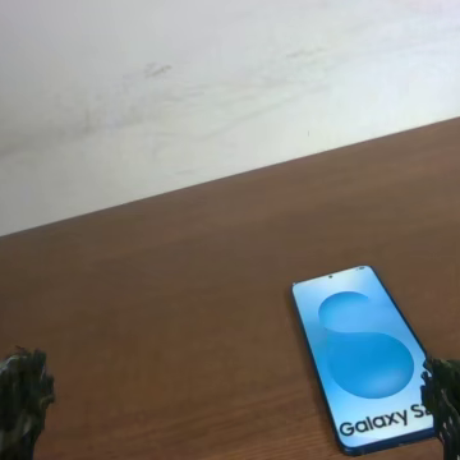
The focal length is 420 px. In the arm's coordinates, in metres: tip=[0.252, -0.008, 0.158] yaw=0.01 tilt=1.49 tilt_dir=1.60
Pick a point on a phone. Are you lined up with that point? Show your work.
Phone: pixel (363, 343)
Going straight down, the gripper lands: below the picture
Error right in the picture ≈ 0.049 m
Error up in the picture ≈ 0.156 m
Picture right, in the arm's axes = (cos(yaw), sin(yaw)) = (cos(0.01), sin(0.01)) = (1.000, 0.010)
Picture up, in the arm's axes = (-sin(yaw), cos(yaw)) = (-0.010, 1.000)
Move = error right × picture right + error up × picture up = 0.049 × (1.000, 0.010) + 0.156 × (-0.010, 1.000) = (0.047, 0.156) m
Goal = tip + move = (0.252, -0.008) + (0.047, 0.156) = (0.299, 0.148) m
Length of the move = √(0.047² + 0.156²) = 0.163 m
Lined up (within 0.02 m)? 0.163 ≥ 0.02, so no
